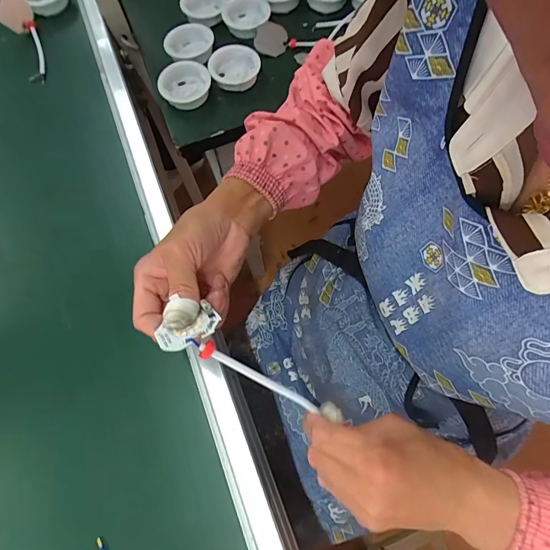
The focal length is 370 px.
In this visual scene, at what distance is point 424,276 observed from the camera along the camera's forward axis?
30.3cm

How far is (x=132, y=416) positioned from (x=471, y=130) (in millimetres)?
480

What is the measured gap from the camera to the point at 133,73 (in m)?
0.568

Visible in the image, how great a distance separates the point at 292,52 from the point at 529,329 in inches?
19.73

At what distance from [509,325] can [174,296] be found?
24.0 centimetres

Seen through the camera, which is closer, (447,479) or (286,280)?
(447,479)

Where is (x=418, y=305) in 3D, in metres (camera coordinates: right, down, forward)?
(0.123, 0.026, 0.317)

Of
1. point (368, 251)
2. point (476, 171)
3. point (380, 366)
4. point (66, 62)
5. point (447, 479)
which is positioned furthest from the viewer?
point (66, 62)

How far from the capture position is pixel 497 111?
203 mm

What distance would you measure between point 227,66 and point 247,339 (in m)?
0.406

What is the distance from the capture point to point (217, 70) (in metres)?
0.533

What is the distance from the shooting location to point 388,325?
352mm

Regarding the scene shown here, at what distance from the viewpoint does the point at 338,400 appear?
44.5cm

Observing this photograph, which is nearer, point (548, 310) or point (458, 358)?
point (548, 310)

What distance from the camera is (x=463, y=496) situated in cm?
24.1

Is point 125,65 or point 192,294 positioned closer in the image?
point 192,294

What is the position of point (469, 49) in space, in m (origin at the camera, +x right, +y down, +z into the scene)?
(0.118, -0.136, 0.224)

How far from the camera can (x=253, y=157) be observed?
0.364 metres

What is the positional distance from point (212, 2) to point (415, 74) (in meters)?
0.462

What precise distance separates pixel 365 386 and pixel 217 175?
1.499ft

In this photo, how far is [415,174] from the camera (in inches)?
10.76

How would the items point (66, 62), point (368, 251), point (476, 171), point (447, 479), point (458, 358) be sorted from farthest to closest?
1. point (66, 62)
2. point (368, 251)
3. point (458, 358)
4. point (447, 479)
5. point (476, 171)

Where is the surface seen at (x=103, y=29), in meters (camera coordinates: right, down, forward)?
(-0.241, -0.345, 0.521)
